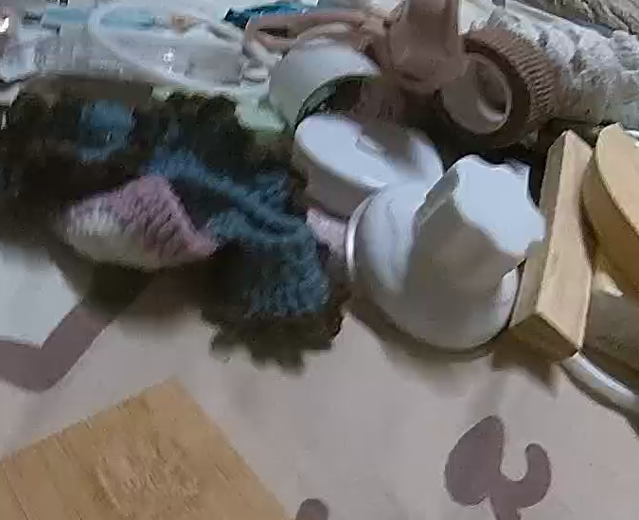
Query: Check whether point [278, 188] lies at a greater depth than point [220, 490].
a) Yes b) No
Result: a
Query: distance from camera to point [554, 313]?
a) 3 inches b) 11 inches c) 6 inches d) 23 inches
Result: c
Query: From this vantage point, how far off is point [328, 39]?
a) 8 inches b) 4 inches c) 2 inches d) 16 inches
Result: a
